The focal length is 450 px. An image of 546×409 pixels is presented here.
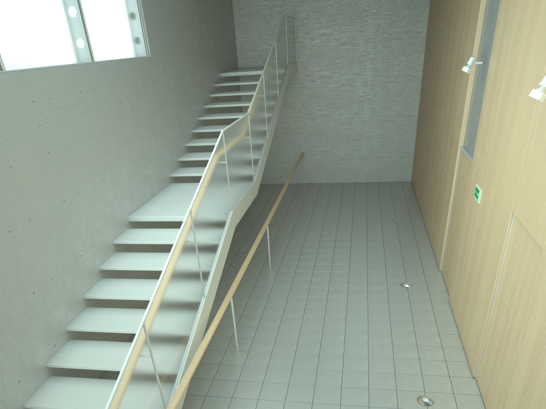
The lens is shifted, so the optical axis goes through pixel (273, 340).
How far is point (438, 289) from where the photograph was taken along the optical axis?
7395mm

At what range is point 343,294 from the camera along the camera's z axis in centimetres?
744

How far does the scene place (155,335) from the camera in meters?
3.96

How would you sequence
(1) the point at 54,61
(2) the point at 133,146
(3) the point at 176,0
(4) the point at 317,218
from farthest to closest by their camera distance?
(4) the point at 317,218, (3) the point at 176,0, (2) the point at 133,146, (1) the point at 54,61

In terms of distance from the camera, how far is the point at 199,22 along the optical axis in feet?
29.5

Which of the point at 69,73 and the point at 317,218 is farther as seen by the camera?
the point at 317,218

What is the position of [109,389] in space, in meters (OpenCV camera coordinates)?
(-1.70, 0.51, 4.70)

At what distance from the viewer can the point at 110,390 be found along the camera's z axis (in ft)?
15.4

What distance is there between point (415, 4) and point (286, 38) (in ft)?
11.0

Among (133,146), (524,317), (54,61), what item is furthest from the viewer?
(133,146)

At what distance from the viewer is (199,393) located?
219 inches

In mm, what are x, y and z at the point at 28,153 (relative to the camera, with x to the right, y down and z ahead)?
(-2426, -1851, 4496)

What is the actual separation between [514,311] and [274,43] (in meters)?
7.37

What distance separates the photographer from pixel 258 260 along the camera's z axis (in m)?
8.83

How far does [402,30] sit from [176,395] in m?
11.1

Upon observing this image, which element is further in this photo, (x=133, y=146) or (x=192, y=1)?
(x=192, y=1)

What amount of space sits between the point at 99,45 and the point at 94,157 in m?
1.44

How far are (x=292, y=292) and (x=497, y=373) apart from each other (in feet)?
12.2

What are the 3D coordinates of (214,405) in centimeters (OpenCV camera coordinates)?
(-69, 78, 535)

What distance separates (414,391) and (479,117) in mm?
3754

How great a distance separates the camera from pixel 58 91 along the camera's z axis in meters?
4.90

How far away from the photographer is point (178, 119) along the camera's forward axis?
815 cm

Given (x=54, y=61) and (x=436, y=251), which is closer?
(x=54, y=61)
